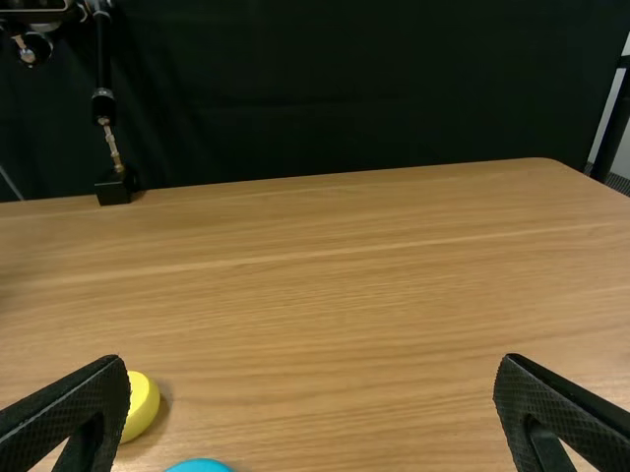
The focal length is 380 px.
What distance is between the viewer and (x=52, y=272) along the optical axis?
1.373ft

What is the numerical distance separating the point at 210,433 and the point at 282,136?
55.0 cm

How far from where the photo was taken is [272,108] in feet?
2.207

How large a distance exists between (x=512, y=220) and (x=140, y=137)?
611mm

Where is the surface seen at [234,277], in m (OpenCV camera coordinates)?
(-0.076, 0.041, 0.393)

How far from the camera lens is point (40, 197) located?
70.1 cm

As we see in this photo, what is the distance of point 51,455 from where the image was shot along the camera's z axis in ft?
0.784

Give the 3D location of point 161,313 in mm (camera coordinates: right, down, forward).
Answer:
(-136, 70, 352)

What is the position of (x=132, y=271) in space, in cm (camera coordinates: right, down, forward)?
(-19.1, 3.7, 41.2)

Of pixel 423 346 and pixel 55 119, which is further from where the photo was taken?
pixel 55 119

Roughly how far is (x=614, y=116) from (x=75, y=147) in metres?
1.035

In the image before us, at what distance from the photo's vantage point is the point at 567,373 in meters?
0.273

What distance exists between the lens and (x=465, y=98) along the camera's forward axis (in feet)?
2.269

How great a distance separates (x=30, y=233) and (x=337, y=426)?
480mm

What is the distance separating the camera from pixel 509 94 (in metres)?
0.694

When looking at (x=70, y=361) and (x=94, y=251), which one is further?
(x=94, y=251)

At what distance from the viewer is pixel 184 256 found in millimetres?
434

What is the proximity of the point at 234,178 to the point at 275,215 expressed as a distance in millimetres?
262

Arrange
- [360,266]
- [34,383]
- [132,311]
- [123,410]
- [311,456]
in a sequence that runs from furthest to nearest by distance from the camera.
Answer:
[360,266], [132,311], [34,383], [311,456], [123,410]

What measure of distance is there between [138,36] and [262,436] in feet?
2.031

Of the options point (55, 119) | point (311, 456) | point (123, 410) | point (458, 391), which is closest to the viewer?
point (123, 410)

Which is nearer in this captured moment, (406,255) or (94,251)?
(406,255)

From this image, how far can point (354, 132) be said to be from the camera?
27.78 inches
